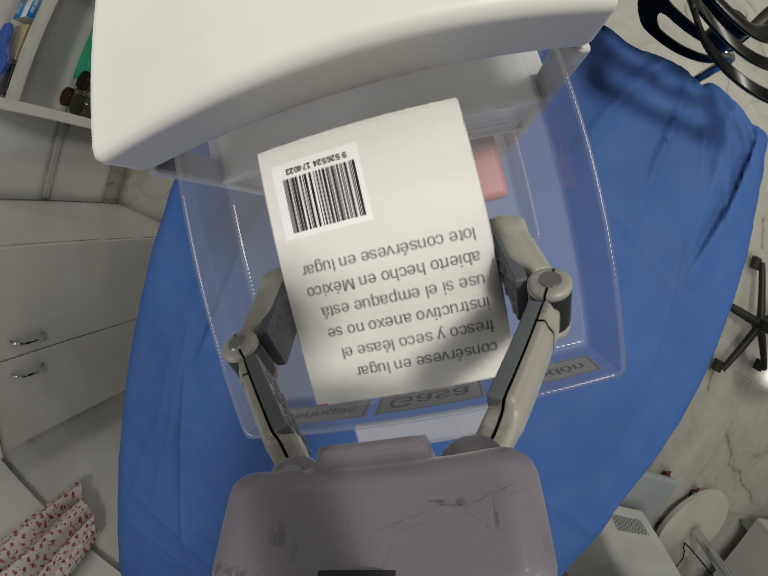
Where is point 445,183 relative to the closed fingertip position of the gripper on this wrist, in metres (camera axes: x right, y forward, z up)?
(0.016, -0.015, 0.027)

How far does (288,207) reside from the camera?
0.123 meters

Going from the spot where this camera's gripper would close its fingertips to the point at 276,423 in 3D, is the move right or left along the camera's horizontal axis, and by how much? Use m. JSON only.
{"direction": "left", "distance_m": 0.026}

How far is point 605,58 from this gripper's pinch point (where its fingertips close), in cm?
40.6

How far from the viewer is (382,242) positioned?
0.119m

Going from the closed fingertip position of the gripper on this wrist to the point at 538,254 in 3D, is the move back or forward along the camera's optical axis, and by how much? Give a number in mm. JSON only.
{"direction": "back", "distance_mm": 26}

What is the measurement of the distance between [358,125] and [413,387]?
0.086m

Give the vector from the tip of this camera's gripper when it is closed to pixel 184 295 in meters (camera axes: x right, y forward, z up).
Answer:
(-0.251, 0.313, -0.014)

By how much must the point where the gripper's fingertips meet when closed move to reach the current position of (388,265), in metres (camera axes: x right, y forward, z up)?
(-0.001, -0.009, 0.002)

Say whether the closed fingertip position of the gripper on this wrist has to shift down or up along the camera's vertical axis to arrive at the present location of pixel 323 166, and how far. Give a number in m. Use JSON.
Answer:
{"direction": "up", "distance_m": 0.034}

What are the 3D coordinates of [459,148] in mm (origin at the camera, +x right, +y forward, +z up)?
(23, 112, 42)

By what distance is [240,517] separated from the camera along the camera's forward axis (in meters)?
0.054

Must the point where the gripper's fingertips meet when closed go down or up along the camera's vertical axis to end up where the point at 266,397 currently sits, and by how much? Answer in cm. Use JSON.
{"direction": "down", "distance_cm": 3.1}

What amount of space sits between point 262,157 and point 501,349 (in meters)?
0.100

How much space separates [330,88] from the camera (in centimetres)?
10.9

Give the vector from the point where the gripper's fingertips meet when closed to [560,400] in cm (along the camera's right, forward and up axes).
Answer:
(19.5, 26.3, -13.0)

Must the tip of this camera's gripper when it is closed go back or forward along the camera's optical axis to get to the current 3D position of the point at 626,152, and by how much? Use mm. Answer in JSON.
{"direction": "forward", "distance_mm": 217}

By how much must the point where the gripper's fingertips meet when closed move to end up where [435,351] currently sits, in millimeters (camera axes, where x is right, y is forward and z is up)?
(14, -8, -25)

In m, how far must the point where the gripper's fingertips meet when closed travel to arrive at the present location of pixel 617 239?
0.340

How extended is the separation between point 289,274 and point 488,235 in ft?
0.212
